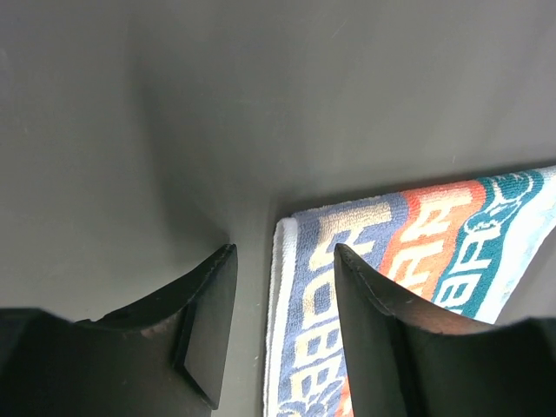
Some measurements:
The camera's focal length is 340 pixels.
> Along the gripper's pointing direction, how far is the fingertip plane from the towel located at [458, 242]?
0.047 m ahead.
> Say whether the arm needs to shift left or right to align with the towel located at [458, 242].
Right.
